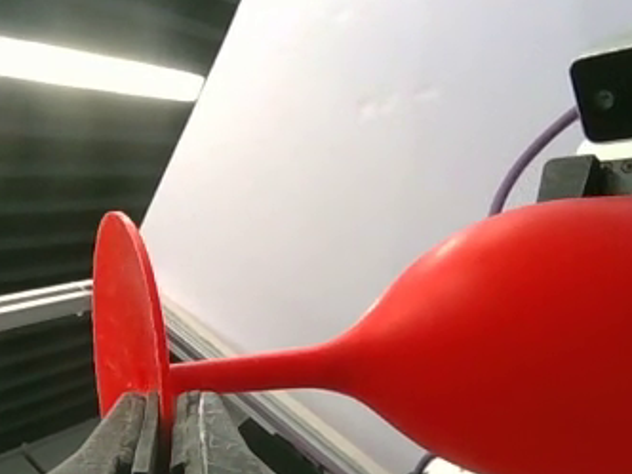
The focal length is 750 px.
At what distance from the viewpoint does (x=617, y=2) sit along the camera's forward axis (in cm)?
78.2

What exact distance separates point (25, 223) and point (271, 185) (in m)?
1.900

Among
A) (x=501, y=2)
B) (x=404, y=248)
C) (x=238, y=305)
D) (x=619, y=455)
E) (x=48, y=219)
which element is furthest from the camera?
(x=48, y=219)

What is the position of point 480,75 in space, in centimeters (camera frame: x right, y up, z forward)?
(16.9, 16.7, 84.1)

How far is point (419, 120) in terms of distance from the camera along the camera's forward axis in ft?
2.866

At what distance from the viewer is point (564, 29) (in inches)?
31.64

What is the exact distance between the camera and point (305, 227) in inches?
37.23

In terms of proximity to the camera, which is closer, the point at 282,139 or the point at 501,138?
the point at 501,138

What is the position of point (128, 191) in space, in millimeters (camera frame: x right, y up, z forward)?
(-758, 185, 2993)

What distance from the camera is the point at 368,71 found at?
35.17 inches

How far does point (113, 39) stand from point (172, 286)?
5.451 feet

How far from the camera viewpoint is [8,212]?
248.9 cm

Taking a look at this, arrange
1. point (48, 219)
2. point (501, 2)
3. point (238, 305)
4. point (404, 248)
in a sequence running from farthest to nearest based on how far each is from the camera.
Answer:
1. point (48, 219)
2. point (238, 305)
3. point (404, 248)
4. point (501, 2)

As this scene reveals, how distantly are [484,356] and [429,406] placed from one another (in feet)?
0.054

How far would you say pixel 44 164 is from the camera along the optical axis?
2522mm

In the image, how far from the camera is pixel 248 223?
980 mm

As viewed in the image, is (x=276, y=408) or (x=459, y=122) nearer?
(x=459, y=122)

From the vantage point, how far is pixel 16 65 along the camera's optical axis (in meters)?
2.111

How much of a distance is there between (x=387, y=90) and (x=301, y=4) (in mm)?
150

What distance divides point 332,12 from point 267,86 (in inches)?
4.55

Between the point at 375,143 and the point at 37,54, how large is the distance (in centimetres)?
159.8

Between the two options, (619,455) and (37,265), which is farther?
(37,265)

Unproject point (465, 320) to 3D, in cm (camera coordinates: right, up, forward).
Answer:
(3.3, -1.9, 17.5)
